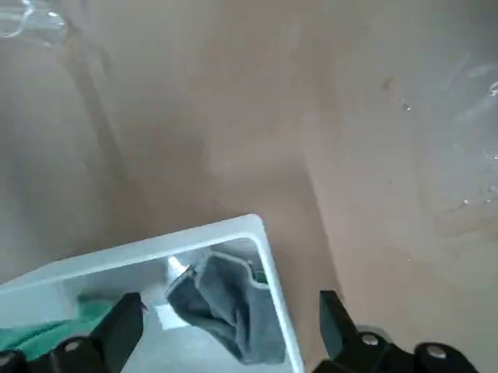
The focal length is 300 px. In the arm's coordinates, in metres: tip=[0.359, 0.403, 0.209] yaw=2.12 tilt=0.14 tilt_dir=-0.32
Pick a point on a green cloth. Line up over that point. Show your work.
Green cloth: at (36, 339)
Where the gripper would land: (262, 197)
Gap right in the image ≈ -0.239 m
Gap up in the image ≈ -0.141 m
Image right, in the arm's axes = (cos(yaw), sin(yaw)) = (cos(2.12), sin(2.12)) = (-0.522, 0.853)
Image up, in the arm's axes = (-sin(yaw), cos(yaw)) = (-0.853, -0.522)
Move = gap right * image right + gap up * image up = -0.239 * (-0.522, 0.853) + (-0.141) * (-0.853, -0.522) = (0.245, -0.130) m
Target = tip + move = (0.359, 0.403) + (0.245, -0.130) = (0.604, 0.273) m
Distance to move = sqrt(0.245^2 + (-0.130)^2) = 0.277 m
Lined up to begin with (within 0.02 m)? 0.277 >= 0.02, so no
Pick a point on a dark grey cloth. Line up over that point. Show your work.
Dark grey cloth: at (216, 297)
Where the gripper would land: (262, 197)
Gap right in the image ≈ -0.051 m
Gap up in the image ≈ -0.112 m
Image right, in the arm's axes = (cos(yaw), sin(yaw)) = (cos(2.12), sin(2.12)) = (-0.522, 0.853)
Image up, in the arm's axes = (-sin(yaw), cos(yaw)) = (-0.853, -0.522)
Move = gap right * image right + gap up * image up = -0.051 * (-0.522, 0.853) + (-0.112) * (-0.853, -0.522) = (0.122, 0.015) m
Target = tip + move = (0.359, 0.403) + (0.122, 0.015) = (0.481, 0.418) m
Distance to move = sqrt(0.122^2 + 0.015^2) = 0.123 m
Lined up to begin with (within 0.02 m)? 0.123 >= 0.02, so no
